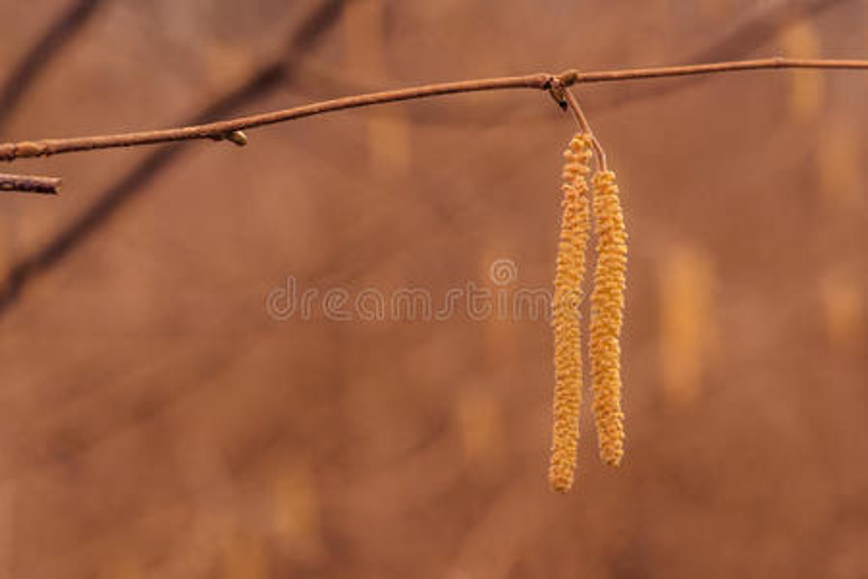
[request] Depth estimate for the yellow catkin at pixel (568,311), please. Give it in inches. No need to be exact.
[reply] 9 inches, roughly.
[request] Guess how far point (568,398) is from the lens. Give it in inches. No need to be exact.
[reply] 9 inches.
